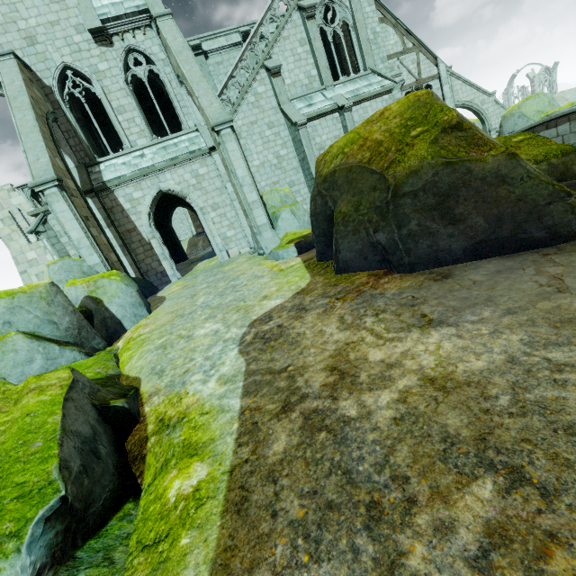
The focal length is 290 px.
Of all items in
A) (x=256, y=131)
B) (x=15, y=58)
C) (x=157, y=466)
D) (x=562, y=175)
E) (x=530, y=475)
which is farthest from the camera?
(x=256, y=131)

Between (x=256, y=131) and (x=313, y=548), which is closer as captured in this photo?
(x=313, y=548)

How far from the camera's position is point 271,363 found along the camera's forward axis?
4.38m

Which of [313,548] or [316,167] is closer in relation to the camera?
[313,548]

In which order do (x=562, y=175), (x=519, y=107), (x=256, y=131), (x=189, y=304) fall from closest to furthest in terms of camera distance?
(x=562, y=175) → (x=189, y=304) → (x=256, y=131) → (x=519, y=107)

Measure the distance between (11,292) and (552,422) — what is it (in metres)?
10.4

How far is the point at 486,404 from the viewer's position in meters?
2.46

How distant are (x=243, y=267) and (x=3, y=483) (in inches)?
403

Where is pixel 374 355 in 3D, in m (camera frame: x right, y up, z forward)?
(1.09, -0.86, 3.62)

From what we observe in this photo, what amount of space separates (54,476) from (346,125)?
2074 cm

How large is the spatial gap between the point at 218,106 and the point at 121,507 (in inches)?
532

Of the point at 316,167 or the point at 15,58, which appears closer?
the point at 316,167

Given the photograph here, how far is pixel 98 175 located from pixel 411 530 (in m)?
18.0

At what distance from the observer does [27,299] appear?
738 centimetres

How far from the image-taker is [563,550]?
1.52 meters

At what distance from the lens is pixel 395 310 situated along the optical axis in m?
4.47

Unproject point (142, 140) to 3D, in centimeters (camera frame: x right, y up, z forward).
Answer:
(-776, 786, 1538)

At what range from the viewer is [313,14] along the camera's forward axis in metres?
16.6

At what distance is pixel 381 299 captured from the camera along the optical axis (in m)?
4.98

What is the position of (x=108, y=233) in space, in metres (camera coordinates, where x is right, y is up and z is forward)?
(-9.26, 2.81, 14.85)

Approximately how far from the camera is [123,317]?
10016 millimetres

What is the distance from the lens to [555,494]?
1.75 meters

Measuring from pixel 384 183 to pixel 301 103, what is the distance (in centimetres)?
1451
